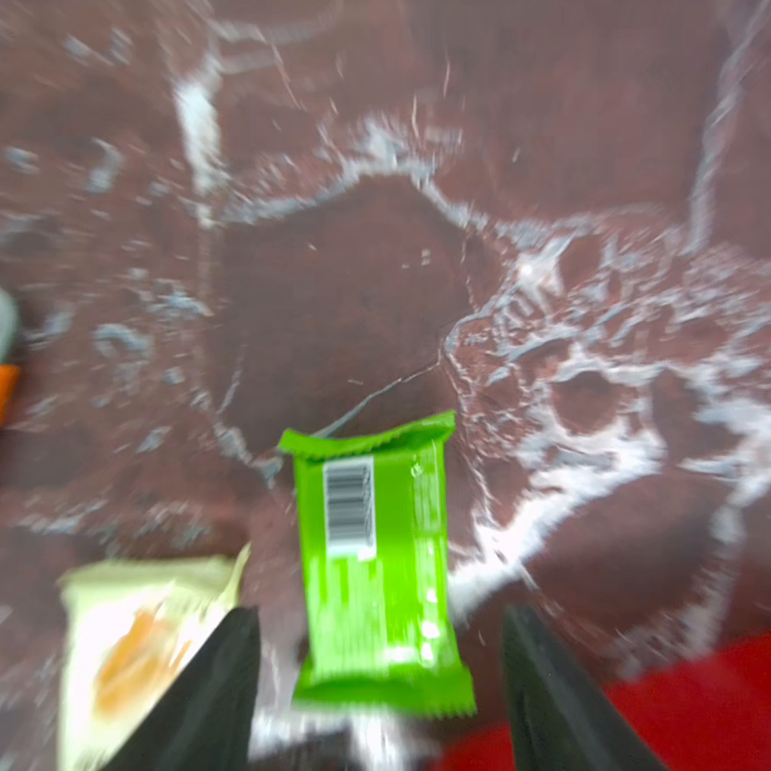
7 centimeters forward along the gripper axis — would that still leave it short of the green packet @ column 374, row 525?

no

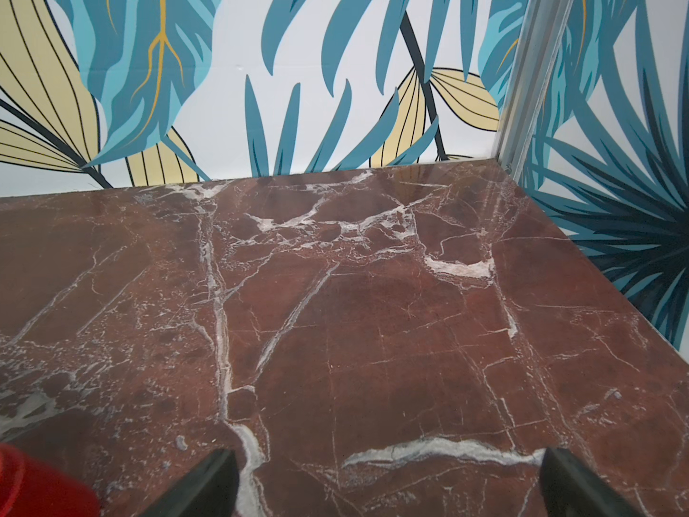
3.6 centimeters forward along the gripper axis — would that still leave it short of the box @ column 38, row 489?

no

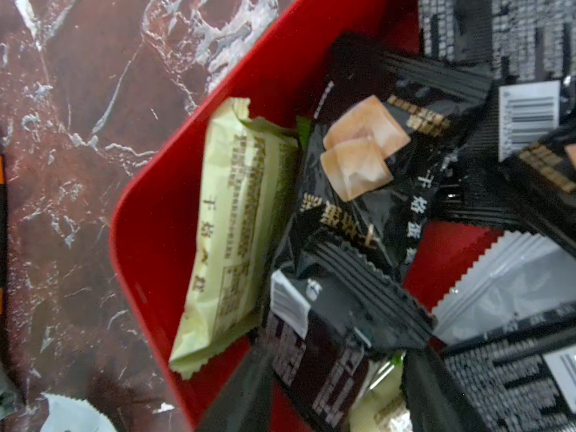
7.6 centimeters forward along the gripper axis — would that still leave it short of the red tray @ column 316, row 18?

no

